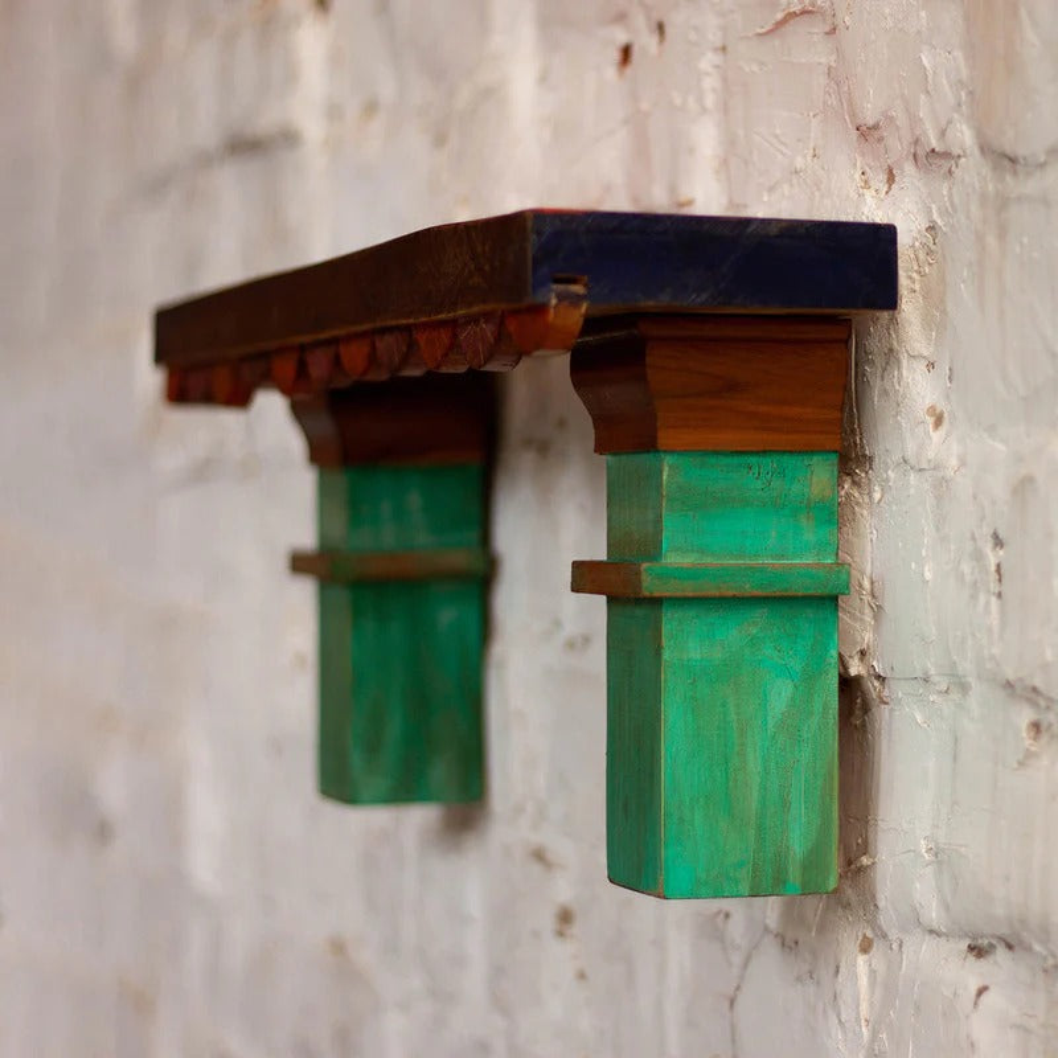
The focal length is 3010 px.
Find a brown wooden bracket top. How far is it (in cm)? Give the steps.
Pixel: (509, 295)
Opposite edges: (155, 348), (890, 242)
Size in the image = √((890 − 155)² + (348 − 242)²) = 743 px
True size ≈ 33.7 cm
Depth = focal length × true size ÷ size in the image = 3010 × 33.7 ÷ 743 = 136.5 cm
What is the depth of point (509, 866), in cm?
178.4
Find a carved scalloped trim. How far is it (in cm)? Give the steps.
Pixel: (389, 352)
Opposite edges: (167, 392), (583, 316)
Size in the image = √((583 − 167)² + (392 − 316)²) = 423 px
True size ≈ 20.5 cm
Depth = focal length × true size ÷ size in the image = 3010 × 20.5 ÷ 423 = 145.9 cm
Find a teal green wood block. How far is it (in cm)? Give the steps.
Pixel: (722, 679)
Opposite edges: (722, 452), (722, 893)
Size in the image = 893 − 452 = 441 px
True size ≈ 20.7 cm
Depth = focal length × true size ÷ size in the image = 3010 × 20.7 ÷ 441 = 141.3 cm
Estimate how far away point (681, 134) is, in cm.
161.1
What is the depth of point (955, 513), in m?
1.388
